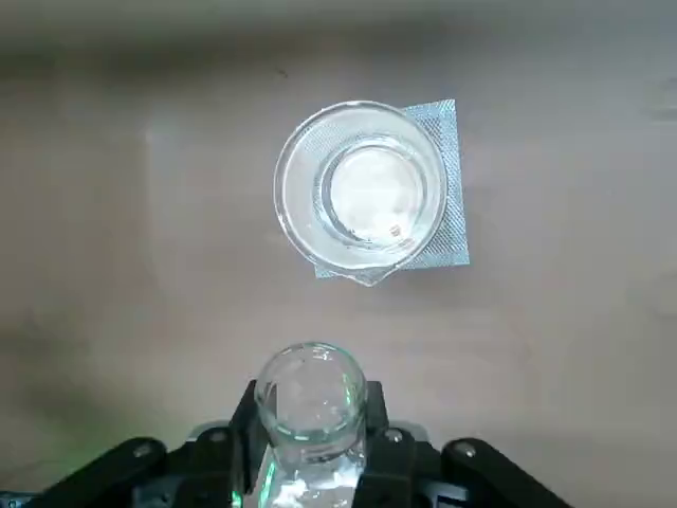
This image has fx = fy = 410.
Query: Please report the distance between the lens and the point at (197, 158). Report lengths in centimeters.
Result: It's about 48.4 cm away.
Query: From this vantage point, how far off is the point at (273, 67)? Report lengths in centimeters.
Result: Maybe 45.4 cm.
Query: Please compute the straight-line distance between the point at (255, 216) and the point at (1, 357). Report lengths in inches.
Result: It comes to 17.0 in.
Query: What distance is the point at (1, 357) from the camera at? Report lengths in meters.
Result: Maybe 0.574 m.
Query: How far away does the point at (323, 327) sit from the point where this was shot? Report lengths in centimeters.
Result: Looks like 49.2 cm.
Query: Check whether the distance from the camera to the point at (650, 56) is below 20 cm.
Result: Nope
